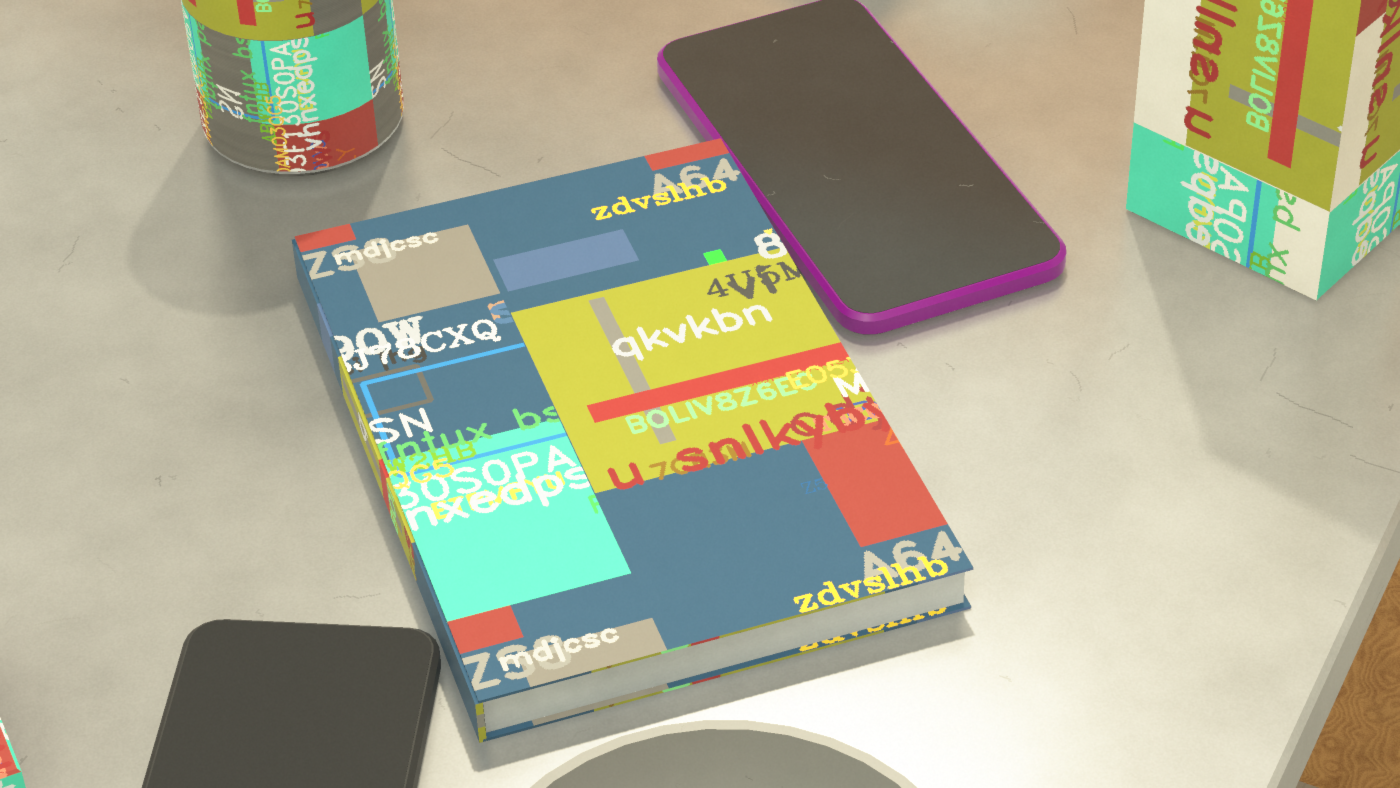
What's the length of the vector from the phone seen at (861, 165) to the book seen at (620, 437)? Round it.

Going straight from the phone seen at (861, 165) to the book seen at (620, 437) covers 15 centimeters.

Calculate the distance from the surface at (758, 254) to the surface at (1343, 248). Round it.

Taking depth into account, the surface at (758, 254) and the surface at (1343, 248) are 18 centimeters apart.

Report the depth value at the phone seen at (861, 165). Round it.

From the viewpoint of this photo, the phone seen at (861, 165) is 95 centimeters away.

